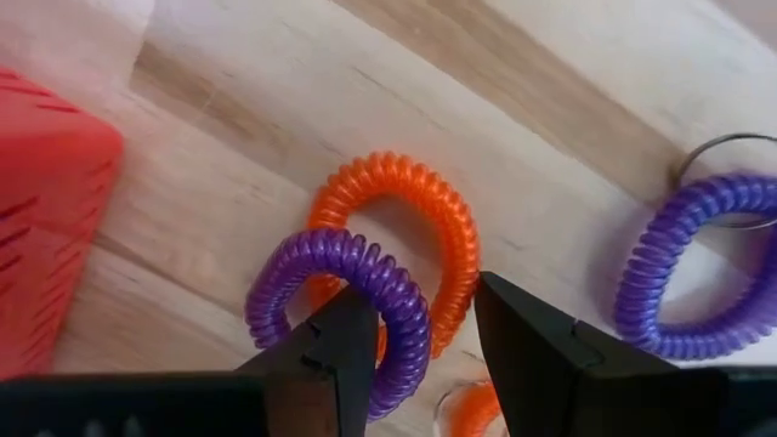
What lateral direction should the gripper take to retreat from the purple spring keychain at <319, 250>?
right
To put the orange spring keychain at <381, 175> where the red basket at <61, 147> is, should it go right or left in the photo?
left
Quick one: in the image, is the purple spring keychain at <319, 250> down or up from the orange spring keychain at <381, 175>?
down
